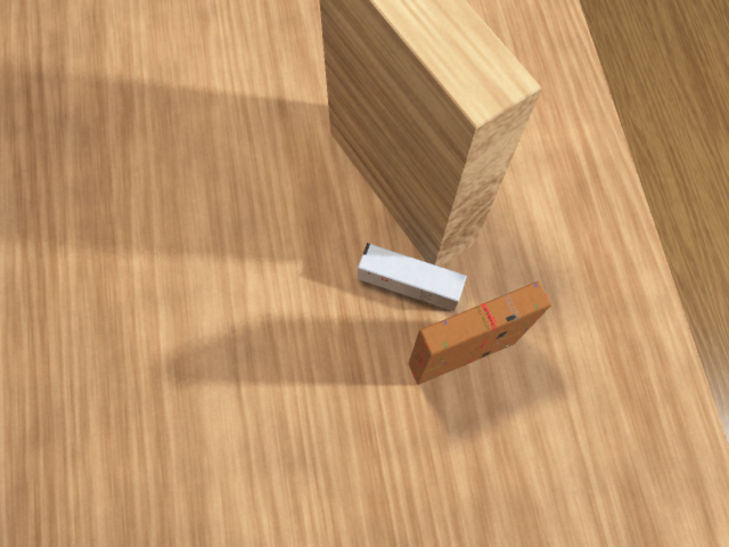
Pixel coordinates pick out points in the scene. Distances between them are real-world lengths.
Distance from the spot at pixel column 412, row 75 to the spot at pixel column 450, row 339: 132 millimetres
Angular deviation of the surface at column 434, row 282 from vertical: 90°
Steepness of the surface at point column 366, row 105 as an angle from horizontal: 90°
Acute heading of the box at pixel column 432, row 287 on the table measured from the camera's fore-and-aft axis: 71°
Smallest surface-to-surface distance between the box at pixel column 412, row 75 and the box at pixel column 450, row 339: 51 millimetres
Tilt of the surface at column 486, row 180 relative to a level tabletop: 90°
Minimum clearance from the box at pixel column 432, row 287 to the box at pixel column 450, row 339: 20 millimetres
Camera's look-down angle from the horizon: 72°
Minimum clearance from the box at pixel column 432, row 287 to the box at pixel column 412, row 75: 4 millimetres
